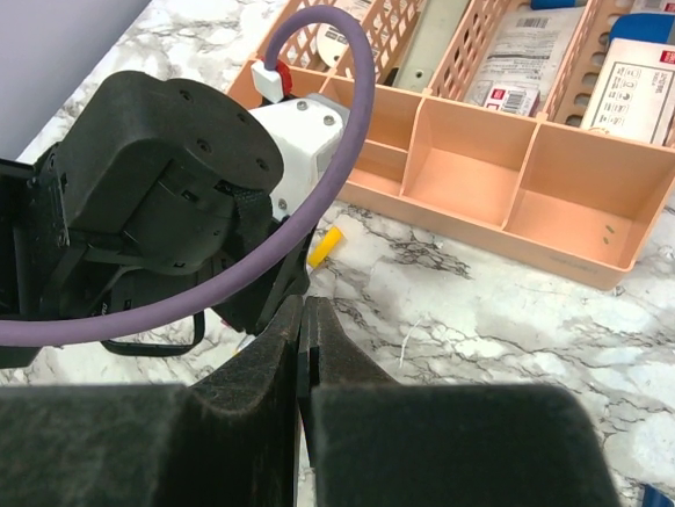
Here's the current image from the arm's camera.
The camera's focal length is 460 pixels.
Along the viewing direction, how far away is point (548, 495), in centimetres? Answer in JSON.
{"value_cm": 3.0}
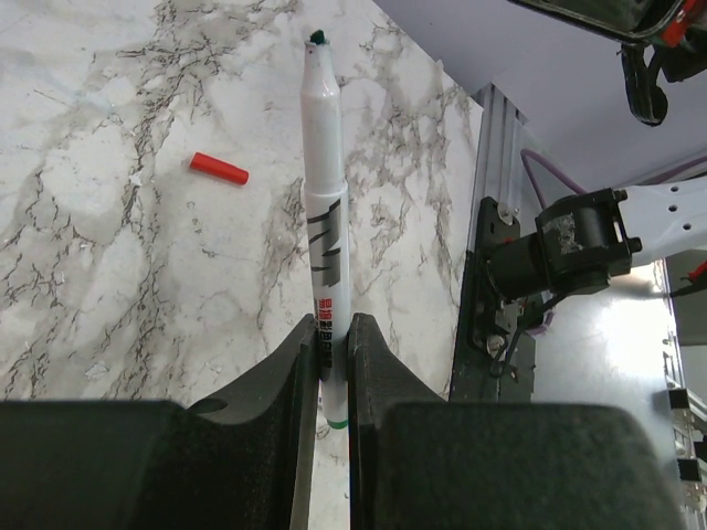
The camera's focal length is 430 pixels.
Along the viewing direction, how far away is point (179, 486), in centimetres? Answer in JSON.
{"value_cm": 3.8}
